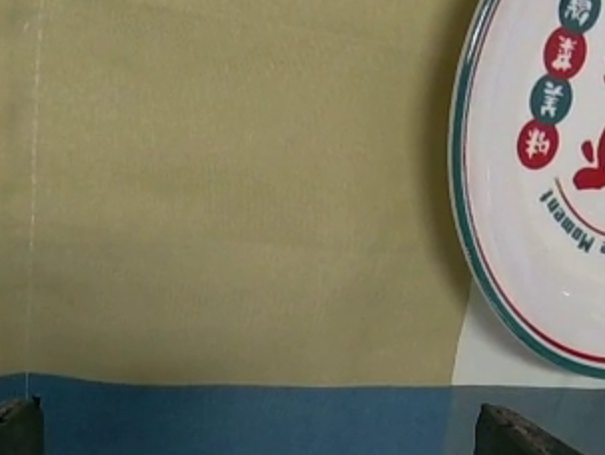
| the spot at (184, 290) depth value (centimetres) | 26.0 |
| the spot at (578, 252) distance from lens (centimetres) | 31.3 |
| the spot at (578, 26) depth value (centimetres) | 29.4 |
